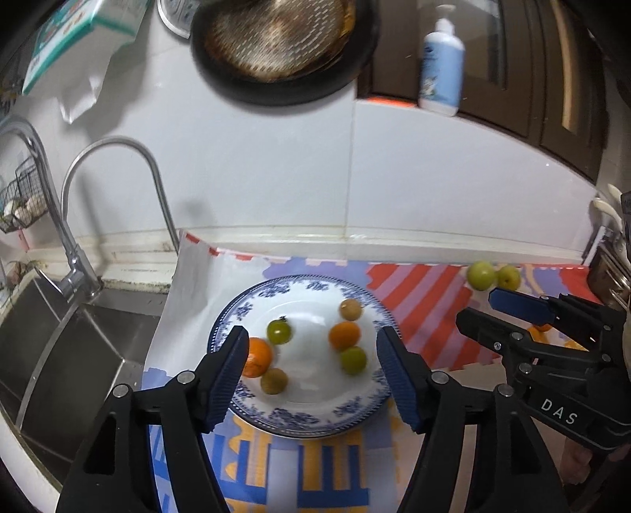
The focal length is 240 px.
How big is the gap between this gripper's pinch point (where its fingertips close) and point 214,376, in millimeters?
65

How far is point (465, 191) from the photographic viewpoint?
1.009ft

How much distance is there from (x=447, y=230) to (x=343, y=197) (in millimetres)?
185

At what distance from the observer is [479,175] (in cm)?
28.8

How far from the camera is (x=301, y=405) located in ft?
0.67

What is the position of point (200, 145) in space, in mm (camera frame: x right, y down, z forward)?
(-155, -170, 279)

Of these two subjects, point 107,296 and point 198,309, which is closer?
point 198,309

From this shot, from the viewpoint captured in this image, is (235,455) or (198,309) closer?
(235,455)

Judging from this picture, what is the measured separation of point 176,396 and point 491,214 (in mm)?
461

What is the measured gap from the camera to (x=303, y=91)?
221 mm

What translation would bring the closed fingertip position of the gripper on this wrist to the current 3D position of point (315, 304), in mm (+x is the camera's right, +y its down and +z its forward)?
(3, 12, 179)

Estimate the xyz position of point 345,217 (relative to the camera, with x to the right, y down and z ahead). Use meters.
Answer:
(0.048, -0.074, 0.350)

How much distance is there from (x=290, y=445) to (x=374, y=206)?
31.5 cm

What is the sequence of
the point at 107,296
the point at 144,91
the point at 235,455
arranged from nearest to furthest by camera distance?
the point at 235,455, the point at 144,91, the point at 107,296

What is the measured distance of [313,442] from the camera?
178 millimetres

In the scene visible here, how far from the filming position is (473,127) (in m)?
0.24

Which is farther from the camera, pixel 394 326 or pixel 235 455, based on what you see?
pixel 394 326

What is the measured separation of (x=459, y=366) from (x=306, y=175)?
312mm

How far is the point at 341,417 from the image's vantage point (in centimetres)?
19.0

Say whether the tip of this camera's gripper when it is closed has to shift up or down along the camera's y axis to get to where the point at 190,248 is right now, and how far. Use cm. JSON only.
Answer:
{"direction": "up", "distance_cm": 6.1}

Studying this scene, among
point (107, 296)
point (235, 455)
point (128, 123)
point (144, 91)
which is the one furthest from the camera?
point (107, 296)

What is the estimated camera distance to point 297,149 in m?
0.29

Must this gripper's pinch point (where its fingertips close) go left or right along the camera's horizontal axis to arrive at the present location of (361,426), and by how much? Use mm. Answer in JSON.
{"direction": "right", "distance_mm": 46}

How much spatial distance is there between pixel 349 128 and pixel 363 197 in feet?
0.33

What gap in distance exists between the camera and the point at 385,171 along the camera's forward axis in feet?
0.99

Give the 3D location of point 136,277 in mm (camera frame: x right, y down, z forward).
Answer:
(-323, 17, 358)

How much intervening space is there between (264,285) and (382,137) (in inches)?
9.98
